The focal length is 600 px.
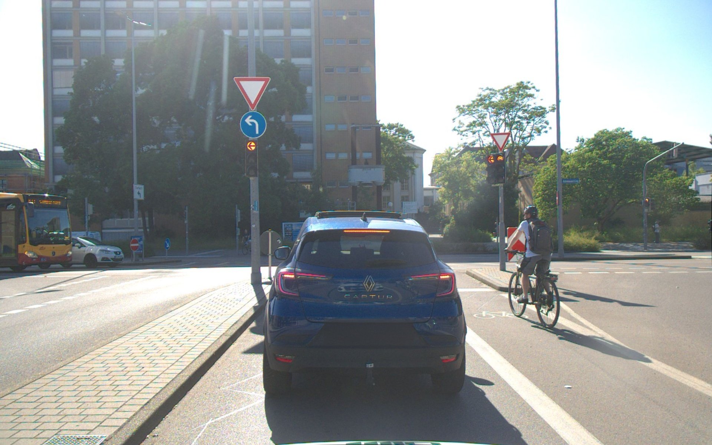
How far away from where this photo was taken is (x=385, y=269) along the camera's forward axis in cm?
499

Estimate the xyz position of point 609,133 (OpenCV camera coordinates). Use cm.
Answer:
(1863, -612, 4504)

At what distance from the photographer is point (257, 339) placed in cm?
771

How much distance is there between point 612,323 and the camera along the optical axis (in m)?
9.15

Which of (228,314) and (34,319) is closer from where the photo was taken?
(228,314)

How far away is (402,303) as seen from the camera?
4.87 meters

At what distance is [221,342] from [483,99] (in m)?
62.4

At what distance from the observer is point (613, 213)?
46886 millimetres

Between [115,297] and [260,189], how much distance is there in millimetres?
39675

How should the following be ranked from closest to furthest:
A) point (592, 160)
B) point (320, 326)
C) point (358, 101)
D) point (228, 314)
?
point (320, 326), point (228, 314), point (592, 160), point (358, 101)

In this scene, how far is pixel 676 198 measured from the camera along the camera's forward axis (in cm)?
4486

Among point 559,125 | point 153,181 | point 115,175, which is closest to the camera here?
point 559,125

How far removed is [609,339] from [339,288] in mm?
4671

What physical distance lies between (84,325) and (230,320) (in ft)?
7.72

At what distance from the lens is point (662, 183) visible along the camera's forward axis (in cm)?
4761

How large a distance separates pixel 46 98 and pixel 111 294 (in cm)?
7502

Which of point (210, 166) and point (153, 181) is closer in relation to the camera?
point (153, 181)

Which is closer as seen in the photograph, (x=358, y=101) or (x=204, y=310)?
(x=204, y=310)

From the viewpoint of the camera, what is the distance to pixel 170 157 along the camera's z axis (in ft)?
163

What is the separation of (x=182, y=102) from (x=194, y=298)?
41.4 m

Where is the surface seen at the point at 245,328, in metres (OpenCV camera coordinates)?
(-1.60, 1.43, 8.20)

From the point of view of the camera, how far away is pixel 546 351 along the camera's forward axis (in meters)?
7.21

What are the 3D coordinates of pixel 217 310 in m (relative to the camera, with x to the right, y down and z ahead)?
(-2.32, 1.40, 9.60)
